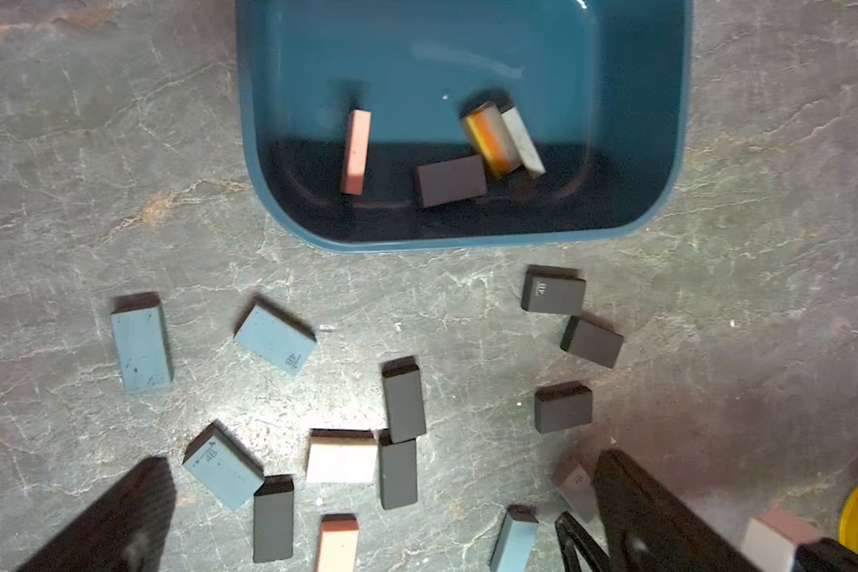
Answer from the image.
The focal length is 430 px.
- gripper stays still: does the pale blue eraser located at (137, 325) need to go right to line up with it? (yes/no)
- yes
- Assuming the grey-blue eraser located at (518, 533) stays put, should the orange eraser located at (359, 119) be carried down or up in the picture to reach it?
- down
- The pale blue eraser located at (137, 325) is the goal: which vertical direction on screen gets the grey-blue eraser located at (518, 533) there?
- up
- Quick check: is the gripper on the right side of the grey-blue eraser located at (518, 533)? (yes/no)
- no
- Relative to the gripper, is the orange eraser located at (359, 119) positioned on the left or the right in this image?
- left
